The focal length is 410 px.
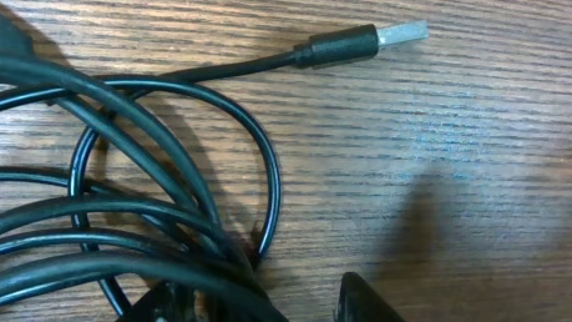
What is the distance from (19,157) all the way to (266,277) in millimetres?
69

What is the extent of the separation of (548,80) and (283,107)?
94 mm

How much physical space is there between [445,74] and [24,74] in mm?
112

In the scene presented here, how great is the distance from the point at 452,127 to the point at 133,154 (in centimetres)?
9.4

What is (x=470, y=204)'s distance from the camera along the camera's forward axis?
5.16 inches

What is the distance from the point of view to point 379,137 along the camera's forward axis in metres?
0.120

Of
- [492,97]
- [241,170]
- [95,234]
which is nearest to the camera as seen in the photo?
[95,234]

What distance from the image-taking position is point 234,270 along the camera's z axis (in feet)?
0.309

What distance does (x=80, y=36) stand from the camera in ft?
0.307

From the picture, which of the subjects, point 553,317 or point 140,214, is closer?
point 140,214

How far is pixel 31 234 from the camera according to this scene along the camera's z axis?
0.085m

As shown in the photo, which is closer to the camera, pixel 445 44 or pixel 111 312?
pixel 111 312

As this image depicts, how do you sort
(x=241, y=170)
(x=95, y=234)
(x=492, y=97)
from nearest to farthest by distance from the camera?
1. (x=95, y=234)
2. (x=241, y=170)
3. (x=492, y=97)

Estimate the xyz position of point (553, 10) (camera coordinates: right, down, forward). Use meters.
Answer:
(0.089, -0.050, 0.135)

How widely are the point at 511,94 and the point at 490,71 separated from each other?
1.1 cm

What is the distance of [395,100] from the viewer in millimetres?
120

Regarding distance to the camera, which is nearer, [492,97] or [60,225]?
[60,225]

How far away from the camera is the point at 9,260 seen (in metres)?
0.093

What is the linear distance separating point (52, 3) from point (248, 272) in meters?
0.079

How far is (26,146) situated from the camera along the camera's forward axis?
9.2 centimetres

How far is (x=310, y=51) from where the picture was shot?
106 mm

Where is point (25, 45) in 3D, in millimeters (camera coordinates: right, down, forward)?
(-59, -26, 88)

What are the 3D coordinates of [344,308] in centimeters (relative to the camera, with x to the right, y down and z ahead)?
(1.3, 3.3, 9.2)
